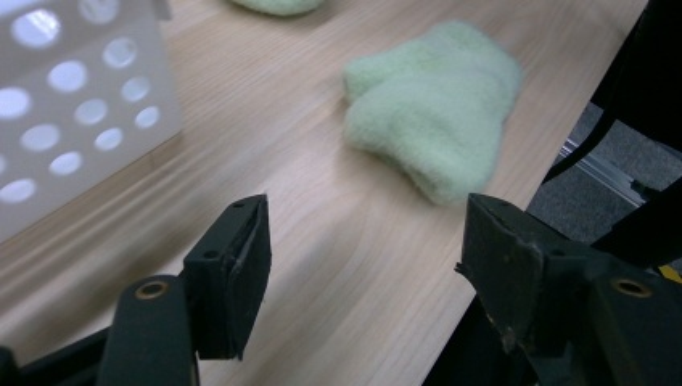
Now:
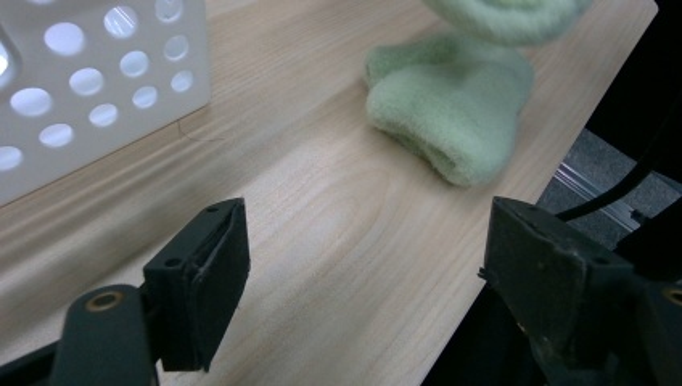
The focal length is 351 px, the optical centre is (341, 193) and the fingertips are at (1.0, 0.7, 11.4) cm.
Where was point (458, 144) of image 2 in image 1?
[438, 166]
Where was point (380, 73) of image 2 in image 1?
[359, 87]
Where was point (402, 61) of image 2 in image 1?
[381, 73]
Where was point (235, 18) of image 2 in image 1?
[205, 30]
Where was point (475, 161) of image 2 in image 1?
[456, 183]
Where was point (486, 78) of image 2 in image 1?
[468, 89]
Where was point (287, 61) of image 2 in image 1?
[262, 76]
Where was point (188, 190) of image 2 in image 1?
[165, 228]
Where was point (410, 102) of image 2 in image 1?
[388, 123]
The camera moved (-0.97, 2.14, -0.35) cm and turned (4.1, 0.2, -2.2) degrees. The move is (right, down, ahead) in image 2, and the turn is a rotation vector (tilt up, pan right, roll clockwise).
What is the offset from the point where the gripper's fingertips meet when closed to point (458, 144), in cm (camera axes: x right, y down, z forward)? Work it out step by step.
Same point in image 1: (438, 166)
Lens distortion: small
With the camera's turn undone = (438, 166) rotated by (-4.1, -0.2, 2.2) degrees = (437, 195)
Disparity in y = 195 - 144 = 51 px
Pixels from centre = 195 - 193 = 2 px
Depth = (focal length · move down - pixels from centre · move ahead) / disparity = (351 · 2.14 - 2 · (-0.35)) / 51 = (751.14 - (-0.7)) / 51 = 751.84 / 51 = 14.7 cm
Right of the camera = (x - centre x) · depth / focal length = (458 - 341) · 14.7 / 351 = 4.9 cm
Down from the camera = (y - centre y) · depth / focal length = (144 - 193) · 14.7 / 351 = -2.1 cm
Offset = (right, down, depth) - fingertips = (4.9, -2.1, 14.7) - (1.0, 0.7, 11.4) = (3.9, -2.8, 3.3) cm
Between the fingers? no
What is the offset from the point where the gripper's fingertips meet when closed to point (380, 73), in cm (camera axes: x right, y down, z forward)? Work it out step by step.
Same point in image 1: (359, 87)
Lens distortion: small
With the camera's turn undone = (359, 87) rotated by (-4.1, -0.2, 2.2) degrees = (361, 115)
Disparity in y = 115 - 73 = 42 px
Pixels from centre = 115 - 193 = -78 px
Depth = (focal length · move down - pixels from centre · move ahead) / disparity = (351 · 2.14 - (-78) · (-0.35)) / 42 = (751.14 - 27.3) / 42 = 723.84 / 42 = 17.2 cm
Right of the camera = (x - centre x) · depth / focal length = (380 - 341) · 17.2 / 351 = 1.9 cm
Down from the camera = (y - centre y) · depth / focal length = (73 - 193) · 17.2 / 351 = -5.9 cm
Offset = (right, down, depth) - fingertips = (1.9, -5.9, 17.2) - (1.0, 0.7, 11.4) = (0.9, -6.6, 5.8) cm
Between the fingers? no
